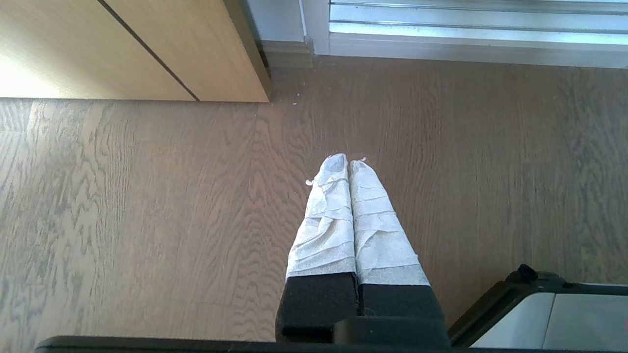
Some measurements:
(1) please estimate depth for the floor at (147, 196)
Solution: 66 cm
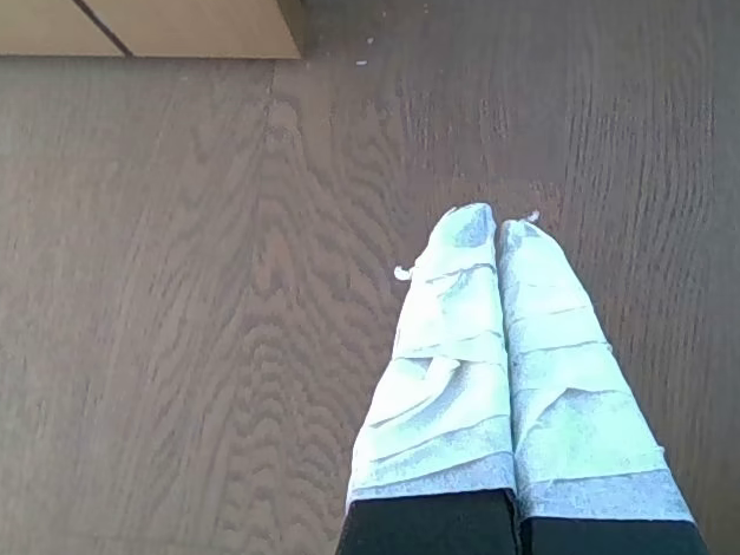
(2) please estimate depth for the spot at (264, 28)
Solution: 63 cm
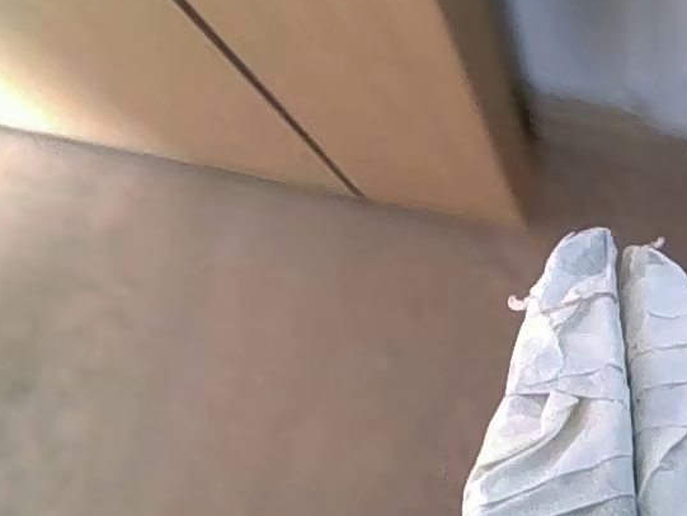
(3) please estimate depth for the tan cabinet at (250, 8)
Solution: 47 cm
